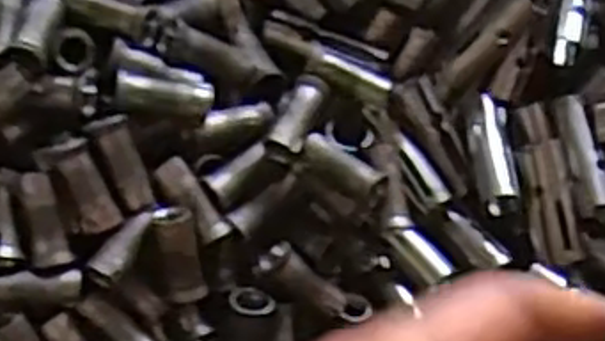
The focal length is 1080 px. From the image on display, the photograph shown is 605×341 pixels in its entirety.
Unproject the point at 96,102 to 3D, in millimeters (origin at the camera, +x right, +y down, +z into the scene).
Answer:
(-54, -18, 304)

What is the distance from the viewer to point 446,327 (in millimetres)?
223

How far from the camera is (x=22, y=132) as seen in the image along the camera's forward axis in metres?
0.301

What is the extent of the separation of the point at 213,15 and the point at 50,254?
0.086 m

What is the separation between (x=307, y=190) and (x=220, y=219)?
0.088 feet

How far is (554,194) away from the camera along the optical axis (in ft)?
1.030

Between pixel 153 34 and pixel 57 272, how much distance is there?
70mm

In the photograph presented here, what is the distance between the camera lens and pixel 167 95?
0.298 meters

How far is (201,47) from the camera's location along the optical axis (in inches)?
12.16

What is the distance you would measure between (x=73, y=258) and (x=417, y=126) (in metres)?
0.102

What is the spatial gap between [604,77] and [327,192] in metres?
0.097

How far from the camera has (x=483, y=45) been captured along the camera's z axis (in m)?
0.315

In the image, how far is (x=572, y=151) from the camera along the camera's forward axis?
319 mm

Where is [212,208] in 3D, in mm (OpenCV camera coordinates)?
(-24, 11, 300)

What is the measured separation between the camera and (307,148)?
0.302 metres

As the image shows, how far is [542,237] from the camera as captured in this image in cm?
31.5

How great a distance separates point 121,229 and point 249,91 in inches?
2.21

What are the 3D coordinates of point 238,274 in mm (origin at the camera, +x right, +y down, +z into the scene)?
(-18, 30, 315)
